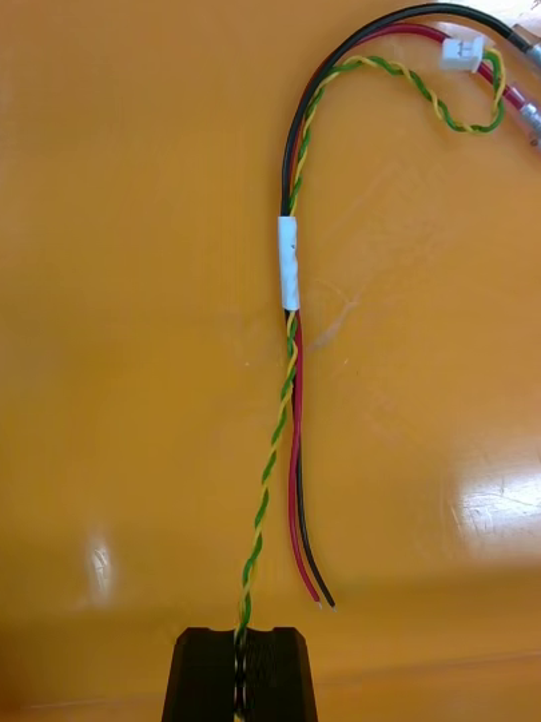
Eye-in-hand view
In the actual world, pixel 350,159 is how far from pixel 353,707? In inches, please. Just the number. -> 7
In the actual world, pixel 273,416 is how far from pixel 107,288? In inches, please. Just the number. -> 2
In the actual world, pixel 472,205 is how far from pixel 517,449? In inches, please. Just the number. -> 3
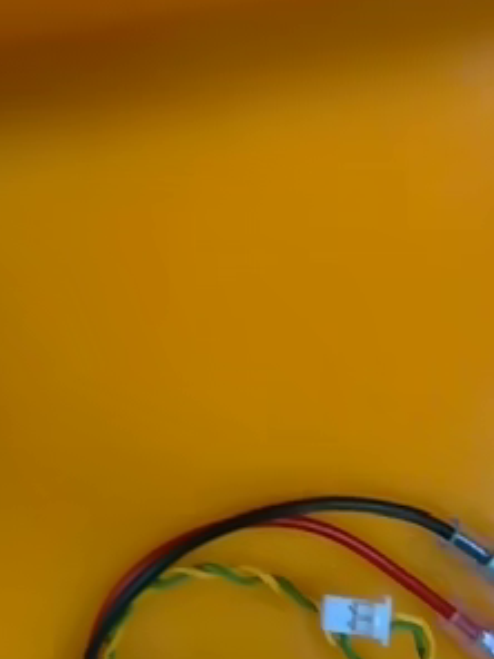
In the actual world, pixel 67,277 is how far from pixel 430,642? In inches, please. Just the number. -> 3
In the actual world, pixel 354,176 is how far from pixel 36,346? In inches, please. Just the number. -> 2
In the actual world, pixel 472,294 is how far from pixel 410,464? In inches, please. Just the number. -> 1
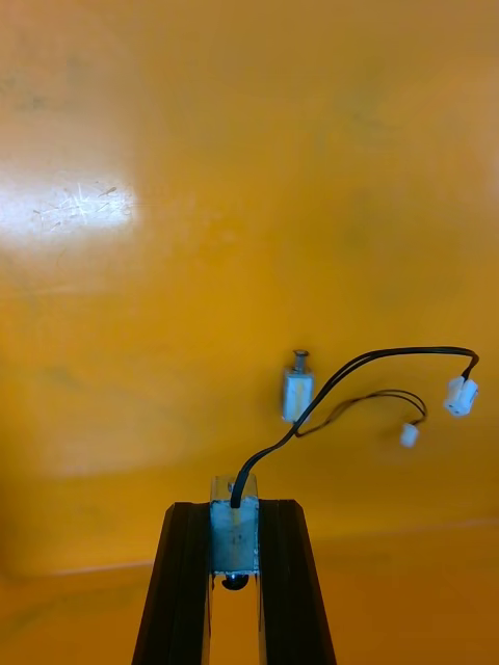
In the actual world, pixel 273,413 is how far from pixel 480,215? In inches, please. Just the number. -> 4
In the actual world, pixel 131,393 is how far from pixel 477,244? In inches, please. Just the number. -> 6
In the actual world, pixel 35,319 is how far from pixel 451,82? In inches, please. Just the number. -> 7
